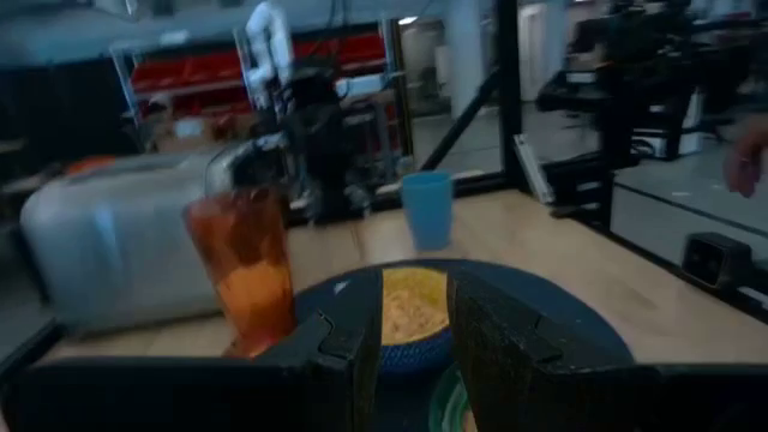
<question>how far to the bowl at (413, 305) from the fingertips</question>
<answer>25.8 centimeters</answer>
